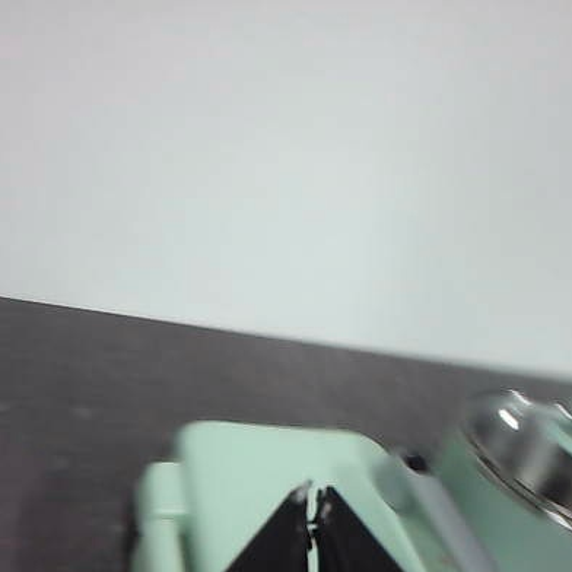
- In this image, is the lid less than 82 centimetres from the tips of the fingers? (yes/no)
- yes
